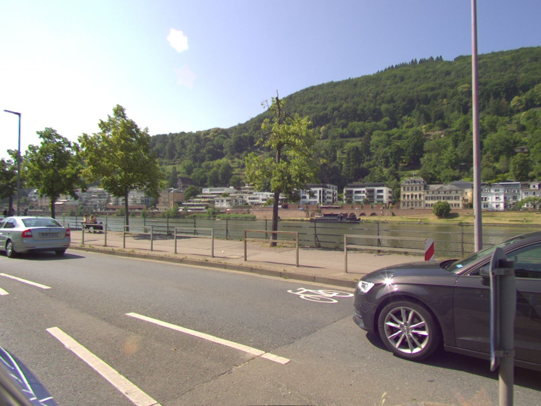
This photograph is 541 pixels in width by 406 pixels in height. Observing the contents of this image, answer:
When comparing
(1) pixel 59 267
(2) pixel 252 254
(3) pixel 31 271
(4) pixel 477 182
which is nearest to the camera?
(4) pixel 477 182

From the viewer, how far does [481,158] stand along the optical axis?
6401mm

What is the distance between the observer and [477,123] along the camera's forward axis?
6.36m

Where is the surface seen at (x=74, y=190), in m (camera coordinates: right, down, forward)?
(-17.25, -1.04, 30.56)

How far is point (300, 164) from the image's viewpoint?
1574cm

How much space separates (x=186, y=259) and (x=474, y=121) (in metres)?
9.51

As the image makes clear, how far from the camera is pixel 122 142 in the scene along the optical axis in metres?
20.9

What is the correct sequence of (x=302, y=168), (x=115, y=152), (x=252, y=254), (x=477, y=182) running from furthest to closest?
(x=115, y=152)
(x=302, y=168)
(x=252, y=254)
(x=477, y=182)

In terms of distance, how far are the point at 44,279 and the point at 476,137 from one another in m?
10.4

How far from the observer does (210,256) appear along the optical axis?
12.9 meters

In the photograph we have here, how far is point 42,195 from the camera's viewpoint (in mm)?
29125

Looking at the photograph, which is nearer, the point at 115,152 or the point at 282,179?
the point at 282,179

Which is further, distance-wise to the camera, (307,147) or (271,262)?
(307,147)

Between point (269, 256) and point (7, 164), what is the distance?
38564mm

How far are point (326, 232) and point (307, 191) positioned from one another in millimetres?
2125

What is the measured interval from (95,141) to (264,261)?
1403cm

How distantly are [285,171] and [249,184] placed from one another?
1.61 m

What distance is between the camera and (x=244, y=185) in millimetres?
14440

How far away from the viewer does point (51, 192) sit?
1170 inches

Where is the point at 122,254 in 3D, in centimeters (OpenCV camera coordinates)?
(-587, 201, 1371)

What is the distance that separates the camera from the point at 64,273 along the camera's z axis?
9774 mm

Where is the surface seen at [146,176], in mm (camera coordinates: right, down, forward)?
(-7729, -1627, 21455)
